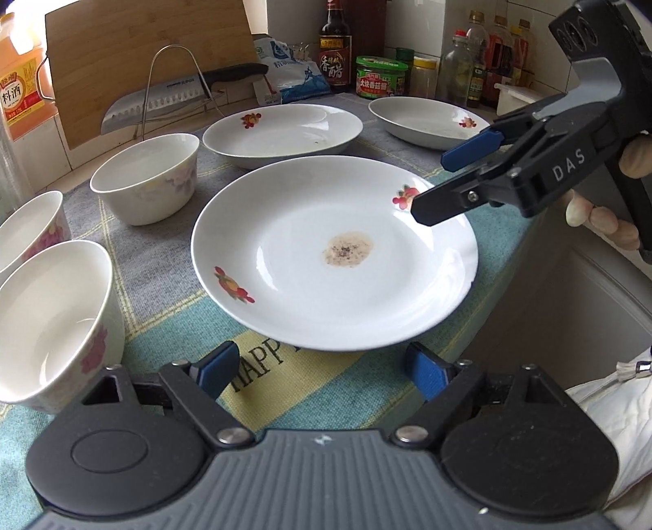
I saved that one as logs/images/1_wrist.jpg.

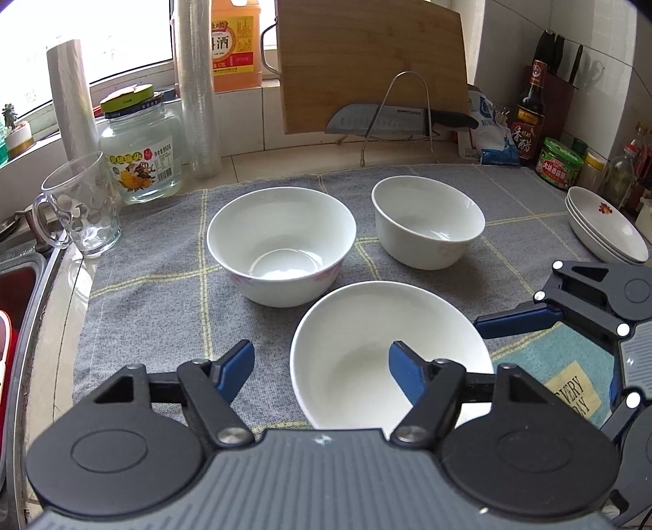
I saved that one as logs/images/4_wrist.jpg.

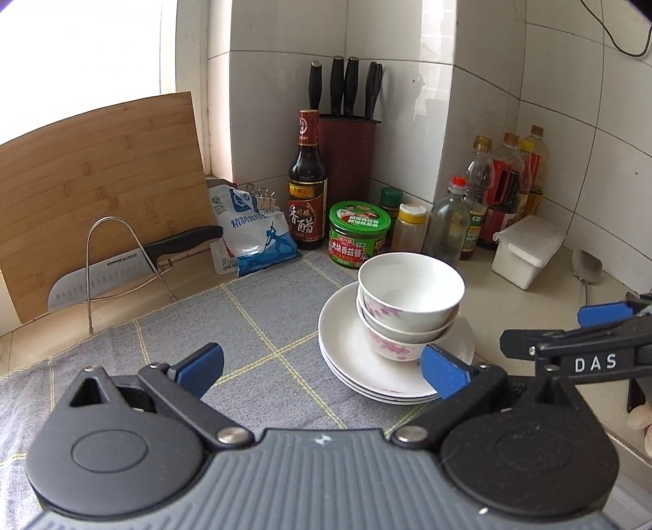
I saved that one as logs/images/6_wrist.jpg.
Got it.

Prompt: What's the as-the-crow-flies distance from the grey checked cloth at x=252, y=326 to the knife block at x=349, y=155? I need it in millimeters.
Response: 332 millimeters

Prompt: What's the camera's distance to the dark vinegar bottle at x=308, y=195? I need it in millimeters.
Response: 486 millimeters

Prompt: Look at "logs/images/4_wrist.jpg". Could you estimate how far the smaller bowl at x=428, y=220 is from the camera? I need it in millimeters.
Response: 305 millimeters

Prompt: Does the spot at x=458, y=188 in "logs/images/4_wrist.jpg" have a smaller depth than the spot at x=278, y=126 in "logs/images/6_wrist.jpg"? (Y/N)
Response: Y

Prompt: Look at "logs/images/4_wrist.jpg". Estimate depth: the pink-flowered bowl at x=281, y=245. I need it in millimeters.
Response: 270 millimeters

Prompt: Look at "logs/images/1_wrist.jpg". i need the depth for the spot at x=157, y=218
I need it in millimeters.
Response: 225 millimeters

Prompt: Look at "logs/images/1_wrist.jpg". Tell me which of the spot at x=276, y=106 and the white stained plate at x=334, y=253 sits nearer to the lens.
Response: The white stained plate at x=334, y=253

